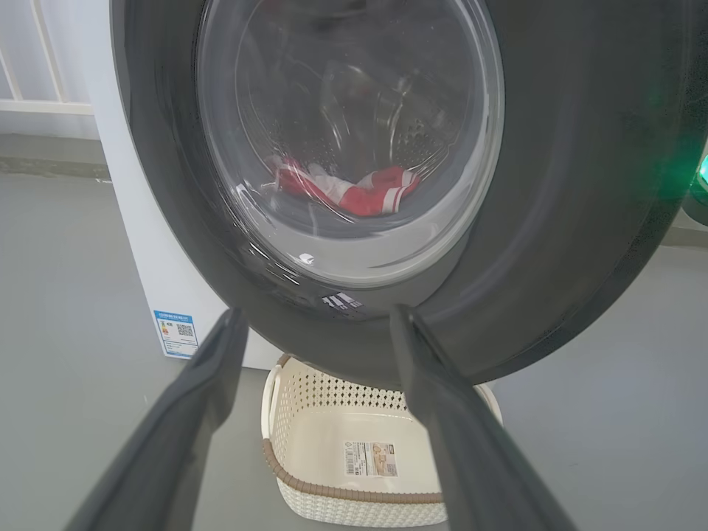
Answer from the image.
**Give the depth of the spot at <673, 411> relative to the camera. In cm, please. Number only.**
70.5

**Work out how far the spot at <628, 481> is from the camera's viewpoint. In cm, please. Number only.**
57.2

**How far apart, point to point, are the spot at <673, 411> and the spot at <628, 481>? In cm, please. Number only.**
22.9

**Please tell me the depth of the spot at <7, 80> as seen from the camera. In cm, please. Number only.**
107.0

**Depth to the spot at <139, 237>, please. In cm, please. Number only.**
48.8

